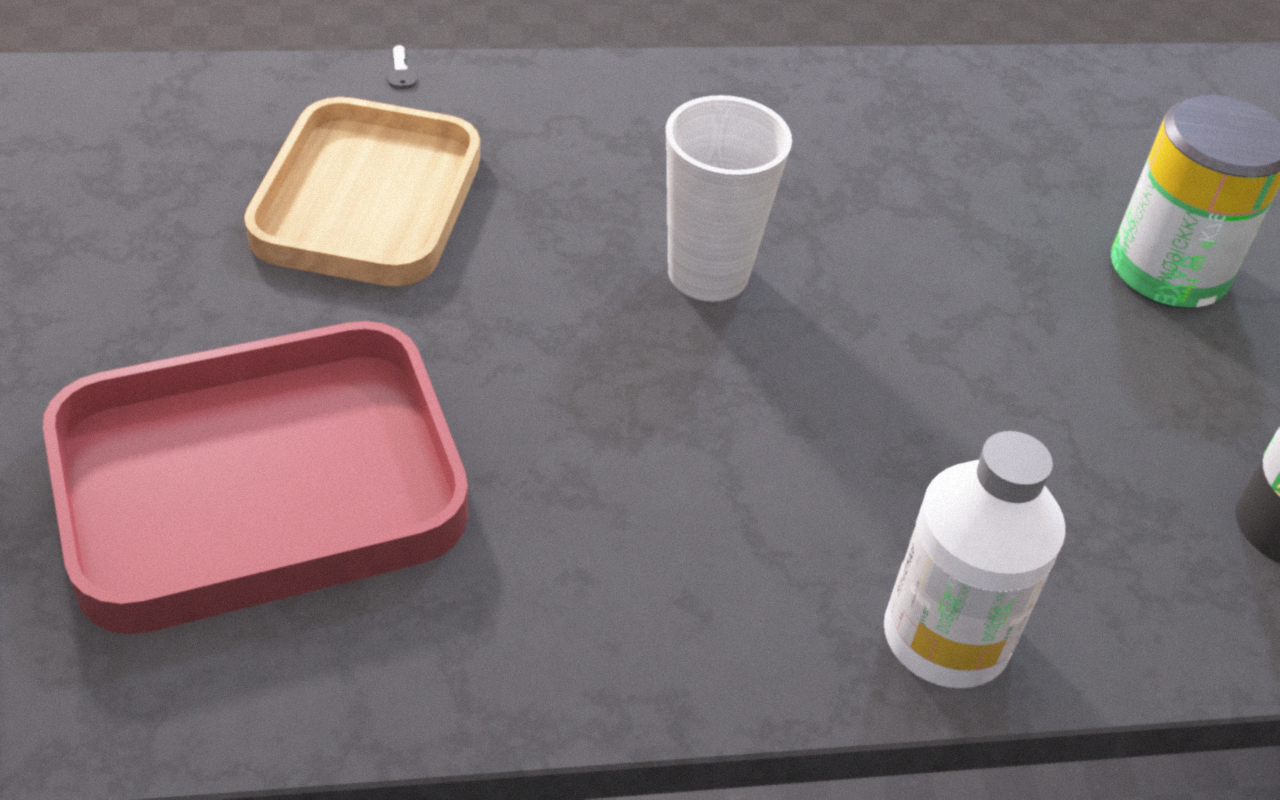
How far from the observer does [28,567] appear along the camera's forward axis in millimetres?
739

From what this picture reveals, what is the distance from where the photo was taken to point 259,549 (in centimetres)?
75.3

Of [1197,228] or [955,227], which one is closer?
[1197,228]

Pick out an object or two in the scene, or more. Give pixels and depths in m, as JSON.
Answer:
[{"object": "can", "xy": [1199, 201], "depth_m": 0.869}, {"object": "bottle", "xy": [976, 564], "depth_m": 0.666}]

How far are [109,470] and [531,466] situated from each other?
21.5cm

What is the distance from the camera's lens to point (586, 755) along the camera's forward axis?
693 millimetres

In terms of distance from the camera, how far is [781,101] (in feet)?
3.423

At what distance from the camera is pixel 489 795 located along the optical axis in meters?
0.694

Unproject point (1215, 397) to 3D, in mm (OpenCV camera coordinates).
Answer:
(332, -1, 880)

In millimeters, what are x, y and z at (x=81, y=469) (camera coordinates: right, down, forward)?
(-285, 35, 778)

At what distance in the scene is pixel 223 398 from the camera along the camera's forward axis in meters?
0.818

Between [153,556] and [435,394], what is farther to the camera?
[435,394]

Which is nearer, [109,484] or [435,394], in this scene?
[109,484]

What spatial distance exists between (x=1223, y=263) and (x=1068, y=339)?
0.101 metres

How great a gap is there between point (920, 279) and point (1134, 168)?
0.663 ft

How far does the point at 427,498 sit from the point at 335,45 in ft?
6.520

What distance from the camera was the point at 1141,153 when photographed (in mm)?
1034

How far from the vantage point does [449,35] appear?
8.718 ft
